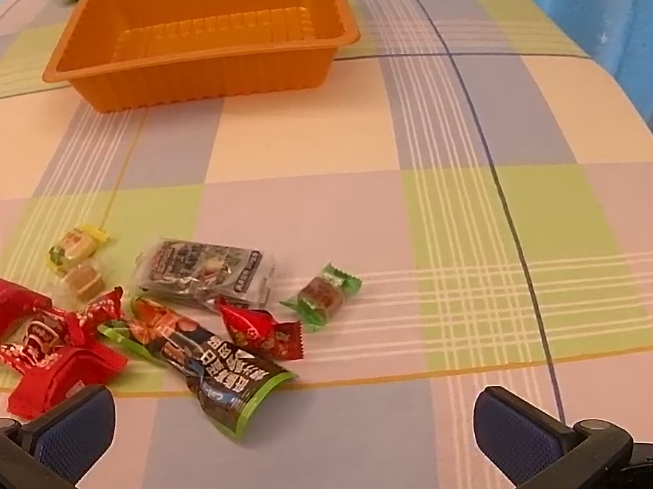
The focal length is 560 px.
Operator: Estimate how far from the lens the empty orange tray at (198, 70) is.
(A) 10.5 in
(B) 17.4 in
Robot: B
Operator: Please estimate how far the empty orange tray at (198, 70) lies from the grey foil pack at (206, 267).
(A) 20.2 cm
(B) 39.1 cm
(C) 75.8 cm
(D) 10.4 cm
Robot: A
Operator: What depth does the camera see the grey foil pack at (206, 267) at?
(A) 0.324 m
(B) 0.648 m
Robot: A
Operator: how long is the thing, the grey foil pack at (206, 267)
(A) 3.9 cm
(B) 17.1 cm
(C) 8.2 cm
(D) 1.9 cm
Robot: C
